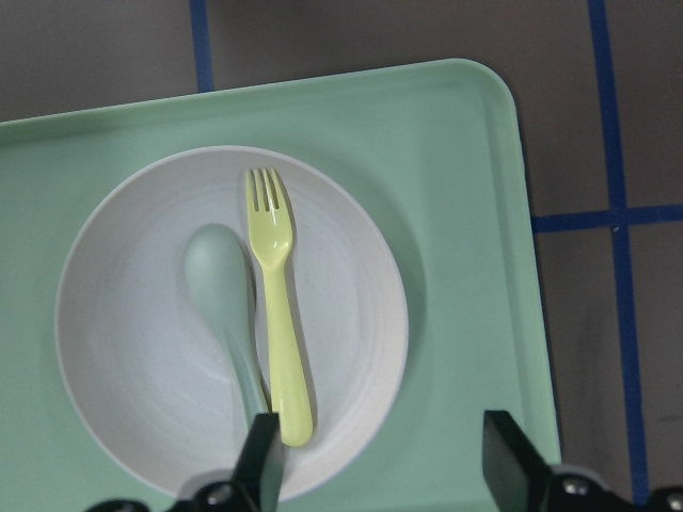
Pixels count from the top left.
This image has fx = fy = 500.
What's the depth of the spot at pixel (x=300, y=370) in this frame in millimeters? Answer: 286
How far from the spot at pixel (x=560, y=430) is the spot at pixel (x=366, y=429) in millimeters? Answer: 115
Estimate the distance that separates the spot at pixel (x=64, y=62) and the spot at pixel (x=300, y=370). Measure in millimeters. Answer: 239
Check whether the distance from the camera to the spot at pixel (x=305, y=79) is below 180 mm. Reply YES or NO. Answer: NO
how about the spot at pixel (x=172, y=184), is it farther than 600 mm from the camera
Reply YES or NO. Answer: NO
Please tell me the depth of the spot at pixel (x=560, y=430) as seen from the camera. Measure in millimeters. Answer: 289
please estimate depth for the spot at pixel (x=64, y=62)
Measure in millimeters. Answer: 306
